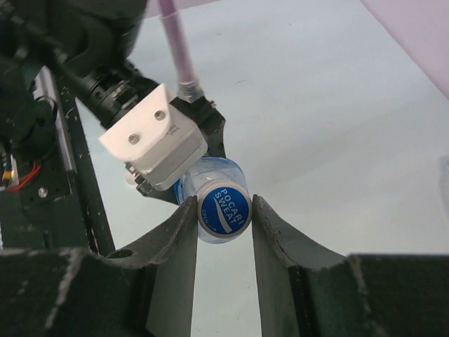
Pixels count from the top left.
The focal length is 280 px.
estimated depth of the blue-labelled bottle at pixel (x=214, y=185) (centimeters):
13.4
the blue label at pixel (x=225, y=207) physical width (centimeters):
2.3
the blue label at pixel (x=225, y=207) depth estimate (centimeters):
13.3
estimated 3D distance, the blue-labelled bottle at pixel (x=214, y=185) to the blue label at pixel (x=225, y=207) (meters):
0.012
